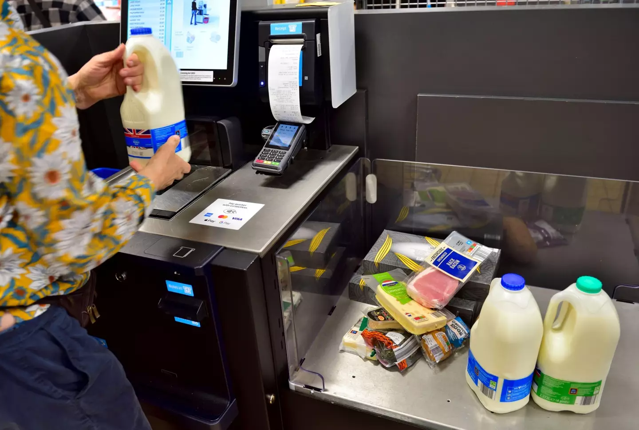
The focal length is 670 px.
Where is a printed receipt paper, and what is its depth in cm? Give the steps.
Location: (285, 84)
Opposite edges: (282, 44), (289, 122)
Size in the image = sqrt((289 - 282)^2 + (122 - 44)^2) = 78 px
Actual size ≈ 16.4 cm
Depth = focal length * actual size / size in the image = 670 * 16.4 / 78 = 140.9 cm
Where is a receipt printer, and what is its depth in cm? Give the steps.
Location: (306, 55)
Opposite edges: (280, 21), (316, 105)
Size in the image = sqrt((316 - 280)^2 + (105 - 21)^2) = 91 px
Actual size ≈ 19.3 cm
Depth = focal length * actual size / size in the image = 670 * 19.3 / 91 = 142.1 cm
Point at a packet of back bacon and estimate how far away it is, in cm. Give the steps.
Location: (446, 270)
Opposite edges: (415, 300), (476, 242)
Size in the image = sqrt((476 - 415)^2 + (300 - 242)^2) = 84 px
Actual size ≈ 18.2 cm
Depth = focal length * actual size / size in the image = 670 * 18.2 / 84 = 145.2 cm
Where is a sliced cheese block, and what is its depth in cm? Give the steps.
Location: (411, 313)
Opposite edges: (375, 296), (442, 326)
Size in the image = sqrt((442 - 375)^2 + (326 - 296)^2) = 73 px
Actual size ≈ 15.0 cm
Depth = focal length * actual size / size in the image = 670 * 15.0 / 73 = 137.7 cm
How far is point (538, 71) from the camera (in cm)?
139.6
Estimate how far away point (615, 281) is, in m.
1.497
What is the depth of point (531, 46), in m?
1.381
